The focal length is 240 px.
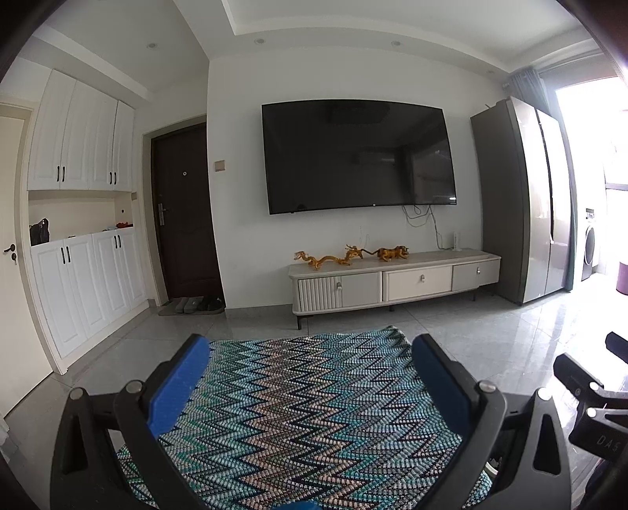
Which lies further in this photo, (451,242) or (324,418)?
(451,242)

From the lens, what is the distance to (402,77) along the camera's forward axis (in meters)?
1.559

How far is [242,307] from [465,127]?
2616 mm

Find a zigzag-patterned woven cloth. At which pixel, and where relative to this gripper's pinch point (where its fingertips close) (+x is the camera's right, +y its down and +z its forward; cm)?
[306, 416], offset (-0.6, 23.0, 23.1)

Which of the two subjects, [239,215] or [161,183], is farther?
[161,183]

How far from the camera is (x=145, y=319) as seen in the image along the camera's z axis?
1901 millimetres

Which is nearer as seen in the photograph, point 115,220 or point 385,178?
point 385,178

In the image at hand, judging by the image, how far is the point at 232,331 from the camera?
167.6 cm

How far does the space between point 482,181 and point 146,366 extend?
3.085m

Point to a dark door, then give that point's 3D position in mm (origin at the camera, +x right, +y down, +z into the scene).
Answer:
(185, 212), at (-1309, -542, 2248)

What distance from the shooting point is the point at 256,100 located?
5.186 ft

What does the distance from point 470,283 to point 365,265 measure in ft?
3.045

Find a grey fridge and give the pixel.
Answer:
(522, 200)

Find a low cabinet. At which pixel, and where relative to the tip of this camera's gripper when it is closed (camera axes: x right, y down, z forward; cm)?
[397, 283], offset (61.4, 9.9, 150.4)

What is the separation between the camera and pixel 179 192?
220.8cm

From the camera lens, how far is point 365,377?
452mm

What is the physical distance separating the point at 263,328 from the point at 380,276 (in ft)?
2.981

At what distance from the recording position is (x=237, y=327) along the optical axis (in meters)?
1.726

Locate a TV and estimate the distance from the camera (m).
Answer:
[357,157], 1.645 m

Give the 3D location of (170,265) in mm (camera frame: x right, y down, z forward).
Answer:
(-1534, 8, 2340)

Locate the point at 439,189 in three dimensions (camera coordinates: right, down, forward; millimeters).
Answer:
(1059, -617, 1720)

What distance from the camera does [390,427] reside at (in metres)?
0.309
